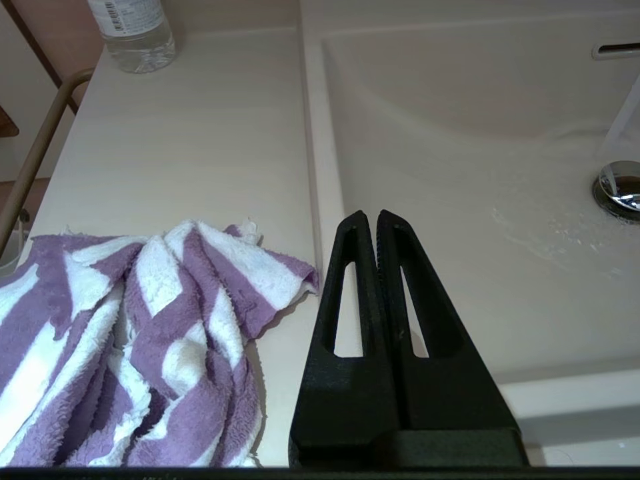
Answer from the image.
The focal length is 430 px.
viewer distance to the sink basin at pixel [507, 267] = 35 cm
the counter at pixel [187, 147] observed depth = 39 cm
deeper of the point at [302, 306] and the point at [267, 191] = the point at [267, 191]
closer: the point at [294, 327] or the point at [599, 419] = the point at [599, 419]
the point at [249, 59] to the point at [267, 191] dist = 20 cm
